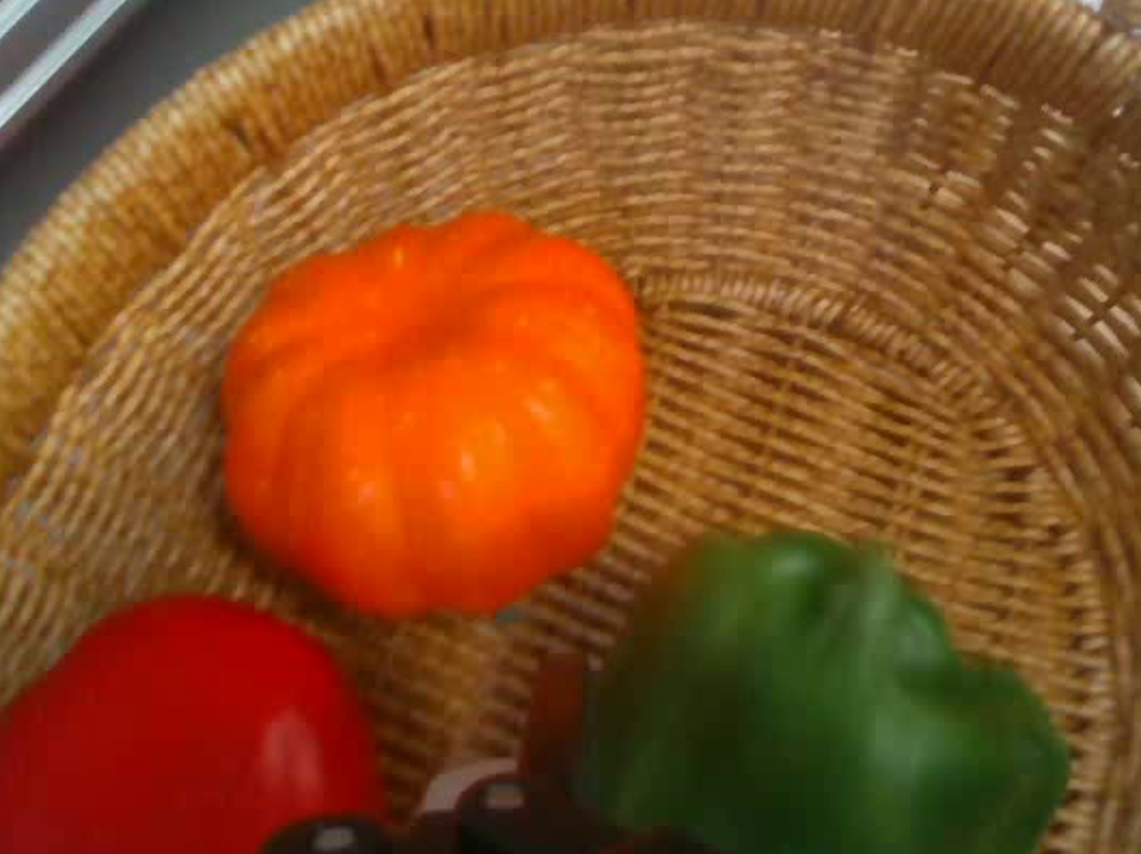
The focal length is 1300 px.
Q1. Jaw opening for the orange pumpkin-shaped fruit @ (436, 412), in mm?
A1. 74 mm

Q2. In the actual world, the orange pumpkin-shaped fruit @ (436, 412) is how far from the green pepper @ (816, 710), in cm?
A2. 7.7 cm

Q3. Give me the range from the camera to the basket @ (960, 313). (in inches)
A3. 11.0 in

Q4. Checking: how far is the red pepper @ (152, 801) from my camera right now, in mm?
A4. 200 mm

